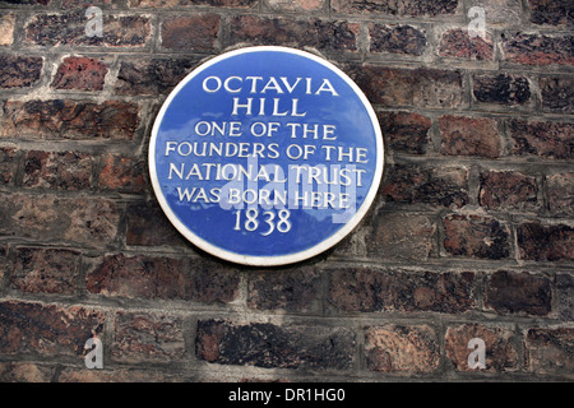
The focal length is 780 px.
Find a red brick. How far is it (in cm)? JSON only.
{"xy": [274, 344], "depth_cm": 110.7}
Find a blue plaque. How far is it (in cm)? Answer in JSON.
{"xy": [267, 157], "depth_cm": 115.5}
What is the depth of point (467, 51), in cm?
123.5
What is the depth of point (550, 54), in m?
1.238
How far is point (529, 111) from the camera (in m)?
1.209
